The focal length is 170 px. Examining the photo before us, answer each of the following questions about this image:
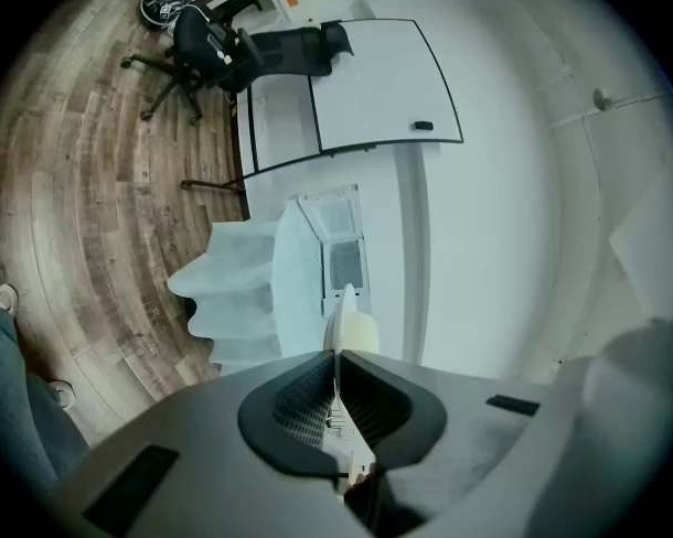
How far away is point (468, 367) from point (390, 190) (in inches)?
78.91

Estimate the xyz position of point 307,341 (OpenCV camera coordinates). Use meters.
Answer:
(-0.112, 0.278, 0.603)

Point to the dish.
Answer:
[341,315]

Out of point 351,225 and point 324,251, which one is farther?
point 324,251

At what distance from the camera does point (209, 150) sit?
0.915 meters

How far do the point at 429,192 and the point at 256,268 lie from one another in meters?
1.163

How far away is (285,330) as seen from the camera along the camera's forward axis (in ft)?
1.469

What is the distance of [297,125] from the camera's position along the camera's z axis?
1076mm

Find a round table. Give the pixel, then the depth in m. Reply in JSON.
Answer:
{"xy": [244, 292], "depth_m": 0.414}

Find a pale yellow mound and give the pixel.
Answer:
(362,331)

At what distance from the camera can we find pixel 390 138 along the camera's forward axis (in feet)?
2.669

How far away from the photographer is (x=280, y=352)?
0.411 metres

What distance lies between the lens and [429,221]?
1061 millimetres

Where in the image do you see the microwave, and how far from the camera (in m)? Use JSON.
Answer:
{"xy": [339, 244], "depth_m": 0.997}

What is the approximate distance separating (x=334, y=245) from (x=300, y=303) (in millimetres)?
503

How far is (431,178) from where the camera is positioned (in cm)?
97.4

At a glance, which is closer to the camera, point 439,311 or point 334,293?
point 334,293

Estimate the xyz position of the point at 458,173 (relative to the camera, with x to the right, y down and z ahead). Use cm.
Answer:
(86.7, -68.2, 93.6)

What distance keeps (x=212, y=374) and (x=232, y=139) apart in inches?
75.15

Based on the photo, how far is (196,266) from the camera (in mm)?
433

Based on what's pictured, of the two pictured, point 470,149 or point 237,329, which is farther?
point 470,149
